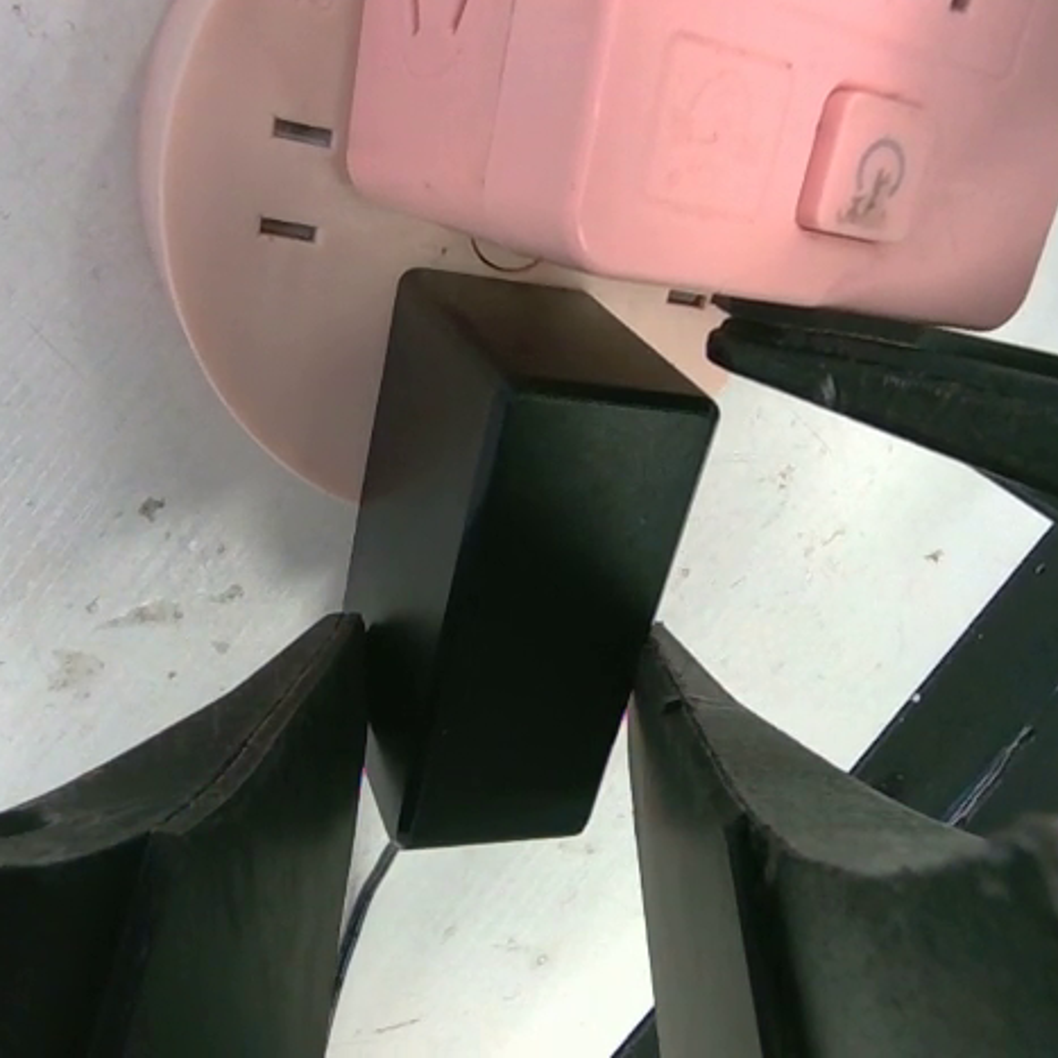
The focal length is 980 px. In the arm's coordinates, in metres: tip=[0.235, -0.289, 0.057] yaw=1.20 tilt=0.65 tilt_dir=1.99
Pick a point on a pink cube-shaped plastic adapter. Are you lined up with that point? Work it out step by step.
Pink cube-shaped plastic adapter: pixel (778, 134)
Spot straight below the gripper: (495, 637)
Offset right in the picture: about 0.006 m
Offset up in the picture: about 0.073 m
Picture right, in the arm's axes = (cos(yaw), sin(yaw)) = (cos(1.20), sin(1.20)) = (0.362, 0.932)
Picture up, in the arm's axes = (-sin(yaw), cos(yaw)) = (-0.932, 0.362)
Move = offset right * picture right + offset up * picture up = 0.006 * (0.362, 0.932) + 0.073 * (-0.932, 0.362) = (-0.066, 0.032) m
Target = tip + move = (0.235, -0.289) + (-0.066, 0.032) = (0.169, -0.257) m
Distance to move = sqrt((-0.066)^2 + 0.032^2) = 0.073 m
Lined up (within 0.02 m)? 0.073 >= 0.02, so no
